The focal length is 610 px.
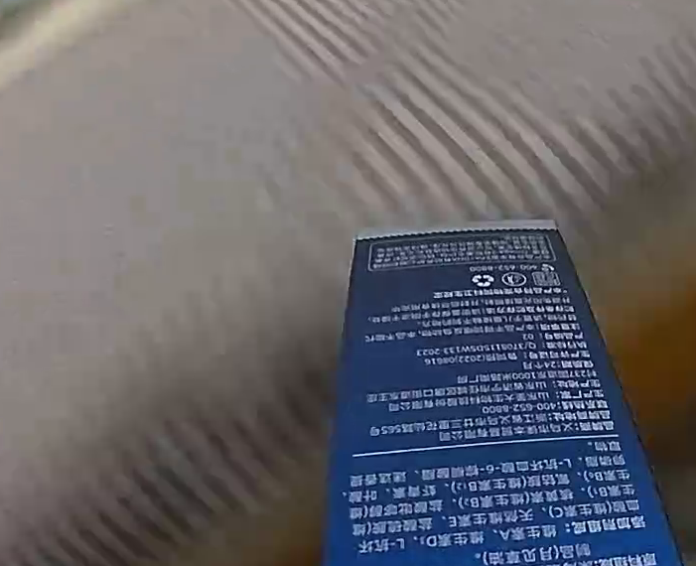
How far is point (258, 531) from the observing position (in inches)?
10.79

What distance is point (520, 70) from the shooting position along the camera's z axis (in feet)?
0.918

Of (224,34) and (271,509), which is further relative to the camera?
(224,34)

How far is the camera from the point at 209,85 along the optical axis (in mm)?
382

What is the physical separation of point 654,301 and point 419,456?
0.727 ft

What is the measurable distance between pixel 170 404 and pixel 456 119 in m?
0.170

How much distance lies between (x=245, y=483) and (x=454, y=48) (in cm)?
24.1

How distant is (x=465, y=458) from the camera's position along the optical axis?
10.9 centimetres

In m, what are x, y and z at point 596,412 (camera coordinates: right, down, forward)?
(0.048, 0.025, 0.111)

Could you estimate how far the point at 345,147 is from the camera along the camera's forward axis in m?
0.277

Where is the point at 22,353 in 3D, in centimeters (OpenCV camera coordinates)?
(-16.2, 2.3, 27.0)

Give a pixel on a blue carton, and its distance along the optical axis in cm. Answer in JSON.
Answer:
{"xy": [492, 463], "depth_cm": 10.7}

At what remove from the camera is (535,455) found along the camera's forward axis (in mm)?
106

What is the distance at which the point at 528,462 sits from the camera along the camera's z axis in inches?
4.12

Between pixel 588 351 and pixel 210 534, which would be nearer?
pixel 588 351

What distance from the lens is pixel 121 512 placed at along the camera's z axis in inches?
9.46

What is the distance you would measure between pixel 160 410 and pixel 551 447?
176 millimetres

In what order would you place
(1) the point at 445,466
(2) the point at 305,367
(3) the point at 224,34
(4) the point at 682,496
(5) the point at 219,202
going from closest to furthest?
1. (1) the point at 445,466
2. (2) the point at 305,367
3. (5) the point at 219,202
4. (4) the point at 682,496
5. (3) the point at 224,34
